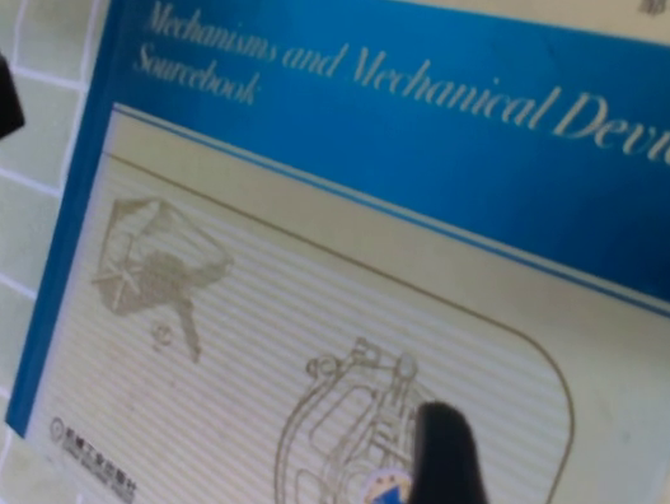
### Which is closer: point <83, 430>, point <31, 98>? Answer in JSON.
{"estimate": "point <83, 430>"}

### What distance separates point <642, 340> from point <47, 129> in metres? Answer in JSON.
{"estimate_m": 0.227}

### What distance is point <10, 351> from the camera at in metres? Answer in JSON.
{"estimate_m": 0.292}

